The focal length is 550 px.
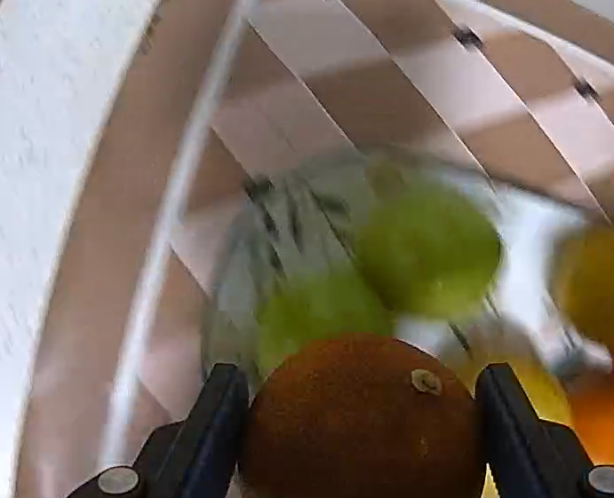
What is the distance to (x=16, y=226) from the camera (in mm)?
228

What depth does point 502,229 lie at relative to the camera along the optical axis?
25.0 centimetres

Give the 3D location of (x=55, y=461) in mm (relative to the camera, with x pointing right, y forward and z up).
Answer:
(-116, 216, -96)

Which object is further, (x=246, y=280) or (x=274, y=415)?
(x=246, y=280)

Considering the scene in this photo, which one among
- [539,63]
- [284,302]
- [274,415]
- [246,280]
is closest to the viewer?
[274,415]

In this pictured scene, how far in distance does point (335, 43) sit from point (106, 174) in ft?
0.43

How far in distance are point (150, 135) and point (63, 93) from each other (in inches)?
2.02

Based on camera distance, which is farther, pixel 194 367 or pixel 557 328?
pixel 557 328

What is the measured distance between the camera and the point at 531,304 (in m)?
0.26

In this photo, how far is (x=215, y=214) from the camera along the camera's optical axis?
244mm

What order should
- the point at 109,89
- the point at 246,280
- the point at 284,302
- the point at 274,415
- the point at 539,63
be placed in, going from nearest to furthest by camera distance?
1. the point at 274,415
2. the point at 284,302
3. the point at 246,280
4. the point at 109,89
5. the point at 539,63

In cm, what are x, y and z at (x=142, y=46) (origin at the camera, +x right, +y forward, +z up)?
(-8.3, 24.8, 9.9)

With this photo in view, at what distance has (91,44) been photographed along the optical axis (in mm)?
245

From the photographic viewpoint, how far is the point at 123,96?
24.4 cm

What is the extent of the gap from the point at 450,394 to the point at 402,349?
14 millimetres

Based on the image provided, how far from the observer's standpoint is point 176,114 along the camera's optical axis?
0.25m

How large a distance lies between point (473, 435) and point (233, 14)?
233mm

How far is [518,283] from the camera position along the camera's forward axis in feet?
0.84

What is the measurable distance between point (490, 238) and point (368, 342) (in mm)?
117

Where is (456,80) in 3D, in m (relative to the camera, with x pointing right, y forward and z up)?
(0.079, 0.274, 0.090)

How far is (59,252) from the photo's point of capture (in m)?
0.23

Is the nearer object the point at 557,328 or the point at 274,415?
the point at 274,415

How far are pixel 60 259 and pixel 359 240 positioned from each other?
0.13 metres
